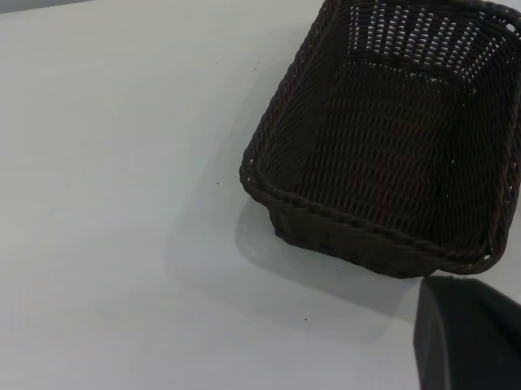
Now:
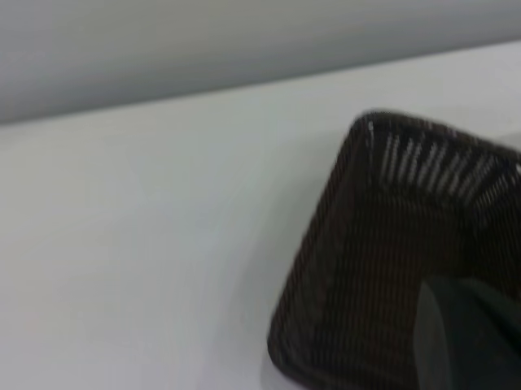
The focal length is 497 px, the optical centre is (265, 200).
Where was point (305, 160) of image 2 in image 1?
[287, 39]
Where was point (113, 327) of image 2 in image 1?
[81, 193]
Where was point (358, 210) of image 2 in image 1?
[342, 82]
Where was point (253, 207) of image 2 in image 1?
[231, 82]
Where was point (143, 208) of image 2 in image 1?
[114, 84]
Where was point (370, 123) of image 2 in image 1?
out of view
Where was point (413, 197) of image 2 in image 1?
[400, 68]
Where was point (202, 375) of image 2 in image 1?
[176, 236]
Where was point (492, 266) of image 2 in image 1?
[480, 121]
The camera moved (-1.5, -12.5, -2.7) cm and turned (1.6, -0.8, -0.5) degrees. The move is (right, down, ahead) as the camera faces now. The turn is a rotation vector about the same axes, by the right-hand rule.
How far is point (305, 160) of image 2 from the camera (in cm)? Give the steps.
Match in image 1: (287, 39)
Lens distortion: small
Corrected for the turn = (287, 39) rotated by (-1.6, 0.8, 0.5) degrees = (295, 54)
Shift in y = 54 - 160 = -106 px
Pixels from centre = 54 - 200 = -146 px
Depth = (focal length * move down - pixels from centre * move ahead) / shift = (497 * (-12.5) - (-146) * (-2.7)) / (-106) = (-6212.5 - 394.2) / (-106) = -6606.7 / (-106) = 62.3 cm
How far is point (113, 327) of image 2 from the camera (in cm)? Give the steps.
Match in image 1: (81, 193)
Lens distortion: small
Corrected for the turn = (81, 193) rotated by (-1.6, 0.8, 0.5) degrees = (89, 205)
Shift in y = 205 - 327 = -122 px
Pixels from centre = 205 - 200 = 5 px
Depth = (focal length * move down - pixels from centre * move ahead) / shift = (497 * (-12.5) - 5 * (-2.7)) / (-122) = (-6212.5 - (-13.5)) / (-122) = -6199 / (-122) = 50.8 cm
